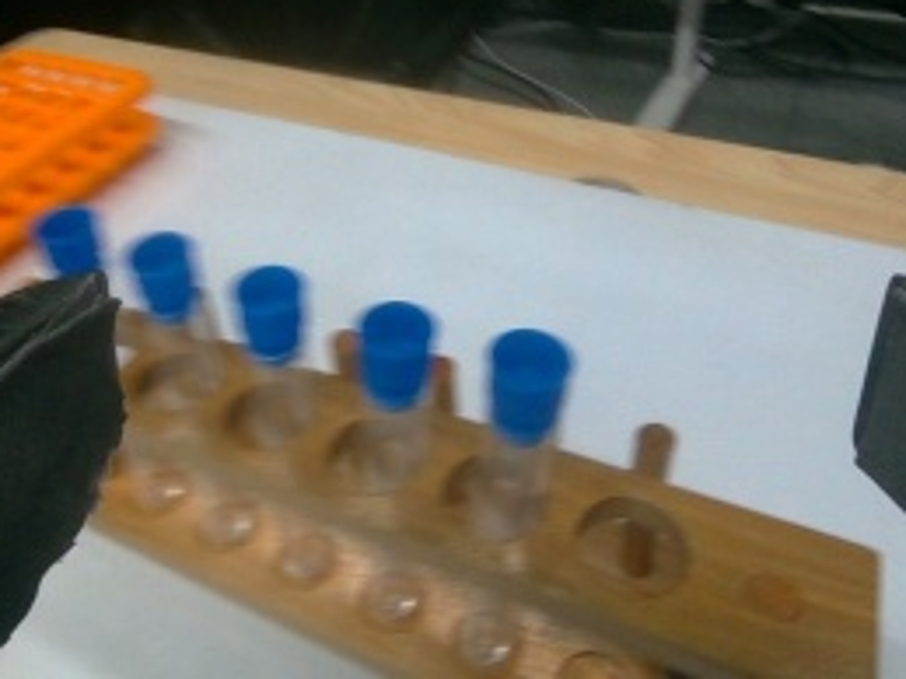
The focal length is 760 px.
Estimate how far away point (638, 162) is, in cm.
44.5
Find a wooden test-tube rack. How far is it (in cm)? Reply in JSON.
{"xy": [659, 582], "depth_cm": 15.4}
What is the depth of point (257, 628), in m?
0.235
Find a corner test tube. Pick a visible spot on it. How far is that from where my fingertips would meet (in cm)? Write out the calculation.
Where the fingertips would meet: at (467, 302), depth ≈ 11.2 cm
Corner test tube: at (529, 355), depth ≈ 14.6 cm
Forward = object depth − fingertip depth = 14.6 − 11.2 = 3.4 cm
Right of the fingertips ≈ 1.5 cm
Down from the fingertips ≈ 1.2 cm
Total distance = √(forward² + right² + down²) = √(3.4² + 1.5² + 1.2²) = 3.9 cm
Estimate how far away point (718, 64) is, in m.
1.773
